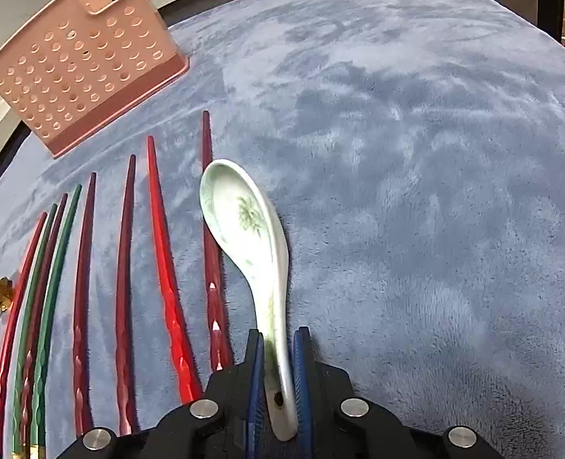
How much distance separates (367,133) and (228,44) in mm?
222

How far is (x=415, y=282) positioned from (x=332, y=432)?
0.230 ft

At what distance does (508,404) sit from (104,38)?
0.38m

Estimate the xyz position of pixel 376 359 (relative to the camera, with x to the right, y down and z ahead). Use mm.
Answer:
(32, 44, 111)

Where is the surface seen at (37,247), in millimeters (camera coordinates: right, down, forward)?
(-200, 11, 235)

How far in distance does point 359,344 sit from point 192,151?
6.34 inches

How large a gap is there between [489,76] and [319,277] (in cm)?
16.0

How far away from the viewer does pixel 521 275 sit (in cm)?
10.7

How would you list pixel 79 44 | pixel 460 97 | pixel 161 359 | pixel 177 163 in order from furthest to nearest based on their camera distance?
pixel 79 44 > pixel 177 163 > pixel 460 97 > pixel 161 359

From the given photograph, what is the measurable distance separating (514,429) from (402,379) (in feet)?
0.14

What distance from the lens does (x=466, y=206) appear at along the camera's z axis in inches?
5.13

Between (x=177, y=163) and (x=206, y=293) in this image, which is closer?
(x=206, y=293)

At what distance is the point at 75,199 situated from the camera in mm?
243

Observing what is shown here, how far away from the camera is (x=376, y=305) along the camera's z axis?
0.12 metres

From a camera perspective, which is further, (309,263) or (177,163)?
(177,163)

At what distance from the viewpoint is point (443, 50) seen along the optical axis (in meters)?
0.19

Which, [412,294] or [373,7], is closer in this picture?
[412,294]

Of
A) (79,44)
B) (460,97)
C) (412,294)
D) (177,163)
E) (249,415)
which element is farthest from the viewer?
(79,44)

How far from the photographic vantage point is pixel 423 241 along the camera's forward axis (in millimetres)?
129

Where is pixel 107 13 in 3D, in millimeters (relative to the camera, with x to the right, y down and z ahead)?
(-160, -203, 247)

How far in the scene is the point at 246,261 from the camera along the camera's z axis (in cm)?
14.7

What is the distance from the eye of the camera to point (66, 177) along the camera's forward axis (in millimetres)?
287

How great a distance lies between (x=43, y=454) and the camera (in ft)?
0.41
